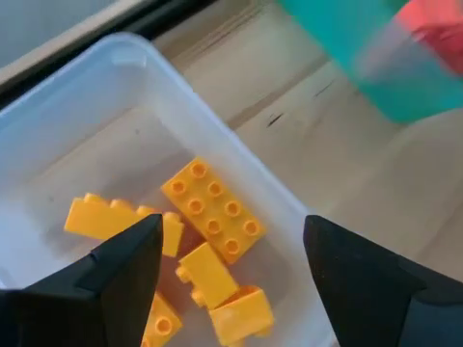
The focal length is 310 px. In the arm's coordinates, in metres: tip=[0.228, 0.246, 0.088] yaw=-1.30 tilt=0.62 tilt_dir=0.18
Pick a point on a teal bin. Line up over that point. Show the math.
Teal bin: at (401, 77)
Going straight down, the gripper lands at: (219, 243)
Gap right in the image ≈ 0.121 m
Gap up in the image ≈ 0.108 m
Image right, in the arm's axes = (cos(yaw), sin(yaw)) = (cos(-1.30), sin(-1.30)) = (0.267, -0.964)
Image up, in the arm's axes = (-sin(yaw), cos(yaw)) = (0.964, 0.267)
Move = gap right * image right + gap up * image up = 0.121 * (0.267, -0.964) + 0.108 * (0.964, 0.267) = (0.136, -0.088) m
Target = tip + move = (0.228, 0.246) + (0.136, -0.088) = (0.364, 0.158) m
Length of the move = sqrt(0.136^2 + (-0.088)^2) = 0.162 m
Lined up to begin with (within 0.02 m)? 0.162 >= 0.02, so no
